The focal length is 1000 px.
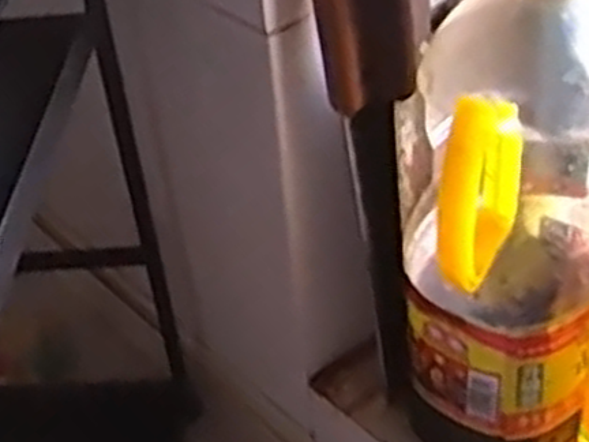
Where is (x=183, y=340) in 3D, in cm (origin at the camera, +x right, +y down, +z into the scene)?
(-8.2, 8.8, 73.0)

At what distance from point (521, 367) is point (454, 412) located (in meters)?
0.059

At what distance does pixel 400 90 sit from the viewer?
0.486 metres

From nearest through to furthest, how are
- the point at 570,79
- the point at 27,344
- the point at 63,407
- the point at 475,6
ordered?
the point at 570,79
the point at 475,6
the point at 63,407
the point at 27,344

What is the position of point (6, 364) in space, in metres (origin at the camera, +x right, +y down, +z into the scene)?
(-0.233, 0.116, 0.802)

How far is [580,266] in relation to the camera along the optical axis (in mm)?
465

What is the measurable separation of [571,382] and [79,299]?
1.430 feet

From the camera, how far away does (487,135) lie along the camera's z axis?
0.432m

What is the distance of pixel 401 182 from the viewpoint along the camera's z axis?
512mm

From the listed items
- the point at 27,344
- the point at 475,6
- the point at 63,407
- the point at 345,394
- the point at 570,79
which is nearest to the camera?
the point at 570,79

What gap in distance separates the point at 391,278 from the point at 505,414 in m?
0.092

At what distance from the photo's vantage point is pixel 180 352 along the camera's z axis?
0.732m

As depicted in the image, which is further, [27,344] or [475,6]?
[27,344]

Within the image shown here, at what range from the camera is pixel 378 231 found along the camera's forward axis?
1.721ft

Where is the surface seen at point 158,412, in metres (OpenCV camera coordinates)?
(-0.096, 0.135, 0.698)

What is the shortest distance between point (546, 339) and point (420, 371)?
80 mm

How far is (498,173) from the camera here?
46.8 centimetres

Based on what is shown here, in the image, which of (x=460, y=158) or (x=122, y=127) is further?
(x=122, y=127)

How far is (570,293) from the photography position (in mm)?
466

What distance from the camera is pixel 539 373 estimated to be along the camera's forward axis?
491 mm

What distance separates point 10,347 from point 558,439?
45.8cm

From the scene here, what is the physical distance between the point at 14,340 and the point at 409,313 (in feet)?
1.331

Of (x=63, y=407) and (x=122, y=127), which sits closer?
(x=122, y=127)
